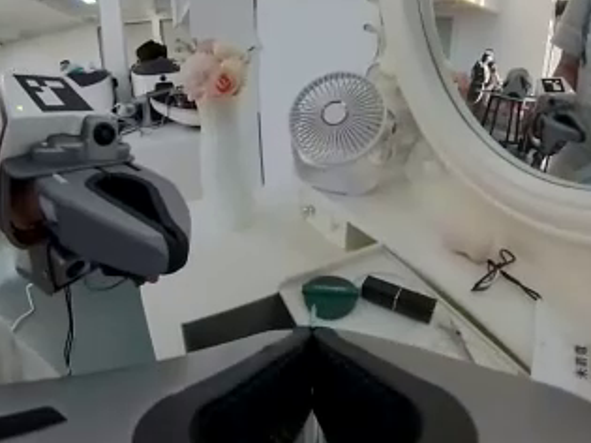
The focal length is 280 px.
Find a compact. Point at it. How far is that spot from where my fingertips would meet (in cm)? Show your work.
Where the fingertips would meet: pixel (294, 323), depth ≈ 10.7 cm
Compact: pixel (329, 297), depth ≈ 26.5 cm
Forward = object depth − fingertip depth = 26.5 − 10.7 = 15.8 cm
Right of the fingertips ≈ 2.4 cm
Down from the fingertips ≈ 5.1 cm
Distance = √(forward² + right² + down²) = √(15.8² + 2.4² + 5.1²) = 16.8 cm
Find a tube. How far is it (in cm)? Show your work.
Position in the image: (396, 301)
Opposite edges: (360, 285), (434, 312)
Span in the image = √((434 − 360)² + (312 − 285)²) = 79 px
Physical span ≈ 7.6 cm
Depth = focal length × physical span / span in the image = 280 × 7.6 / 79 = 26.9 cm
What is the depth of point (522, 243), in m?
0.286
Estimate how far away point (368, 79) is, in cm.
40.0
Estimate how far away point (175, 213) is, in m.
0.166
